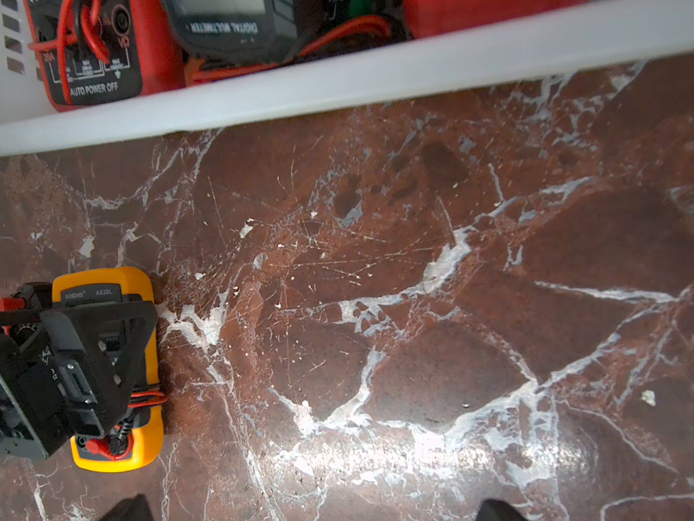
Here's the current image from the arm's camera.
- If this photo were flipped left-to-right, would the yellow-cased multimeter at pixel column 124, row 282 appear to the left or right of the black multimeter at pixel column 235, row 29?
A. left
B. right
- B
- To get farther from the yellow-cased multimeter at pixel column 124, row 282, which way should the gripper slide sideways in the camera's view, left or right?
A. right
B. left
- A
